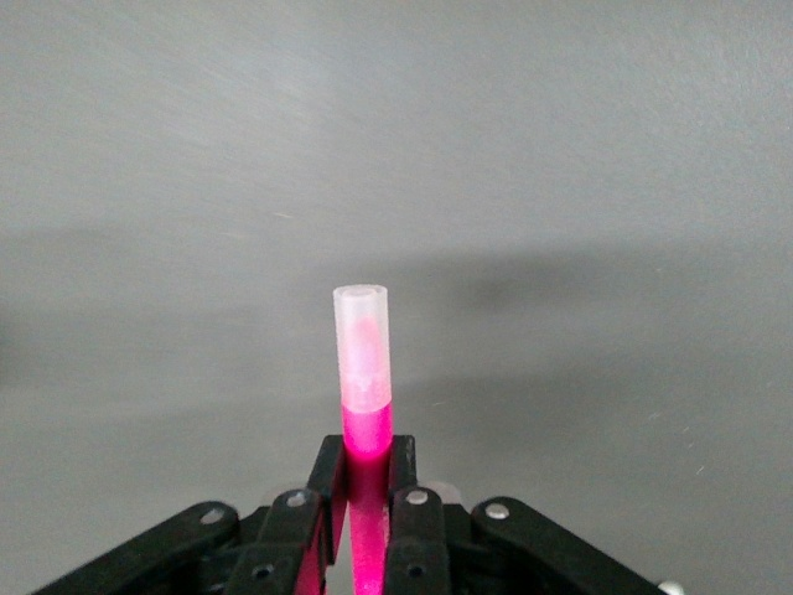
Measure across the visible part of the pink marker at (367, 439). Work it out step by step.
Real size ≈ 1.4 cm
Endpoints: (345, 441), (391, 438)
Apparent size = √((391 − 345)² + (441 − 438)²) = 46 px
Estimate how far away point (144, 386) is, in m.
0.249
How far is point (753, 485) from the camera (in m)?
0.272
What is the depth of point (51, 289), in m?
0.236
